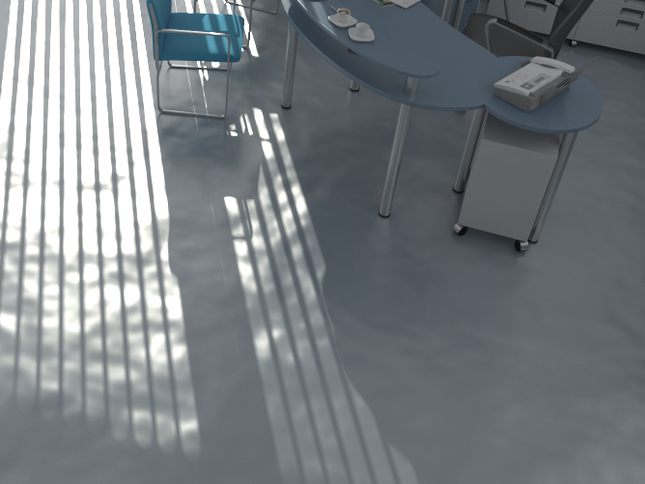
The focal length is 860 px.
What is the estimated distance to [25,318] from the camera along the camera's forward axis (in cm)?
369

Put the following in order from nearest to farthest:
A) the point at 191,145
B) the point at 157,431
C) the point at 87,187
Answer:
the point at 157,431 < the point at 87,187 < the point at 191,145

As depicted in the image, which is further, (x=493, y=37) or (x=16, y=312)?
(x=493, y=37)

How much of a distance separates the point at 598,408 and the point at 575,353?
29cm

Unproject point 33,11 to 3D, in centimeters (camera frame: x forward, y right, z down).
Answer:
(557, -192, -153)

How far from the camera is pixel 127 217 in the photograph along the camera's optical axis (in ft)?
13.9

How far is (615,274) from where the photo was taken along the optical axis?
170 inches

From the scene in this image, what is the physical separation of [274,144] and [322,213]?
62 centimetres

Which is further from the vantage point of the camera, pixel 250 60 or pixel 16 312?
pixel 250 60

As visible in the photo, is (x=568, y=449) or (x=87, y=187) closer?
(x=568, y=449)

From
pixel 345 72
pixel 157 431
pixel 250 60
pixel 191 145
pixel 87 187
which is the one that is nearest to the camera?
pixel 157 431

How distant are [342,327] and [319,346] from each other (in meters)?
0.16

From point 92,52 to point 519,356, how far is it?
10.5 feet

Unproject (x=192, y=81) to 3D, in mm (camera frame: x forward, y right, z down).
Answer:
(5161, -791, -977)

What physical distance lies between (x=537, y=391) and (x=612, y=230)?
49.3 inches

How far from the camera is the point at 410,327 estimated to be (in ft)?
12.8

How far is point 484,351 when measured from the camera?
3.85 meters

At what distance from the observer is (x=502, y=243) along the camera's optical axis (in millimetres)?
4386

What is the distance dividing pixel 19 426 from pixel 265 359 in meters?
1.02

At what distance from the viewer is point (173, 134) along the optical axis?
475 centimetres

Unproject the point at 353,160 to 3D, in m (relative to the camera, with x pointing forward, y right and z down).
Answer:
(4.76, 0.17, -0.45)

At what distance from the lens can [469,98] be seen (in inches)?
155

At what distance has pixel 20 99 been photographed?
4.85 meters
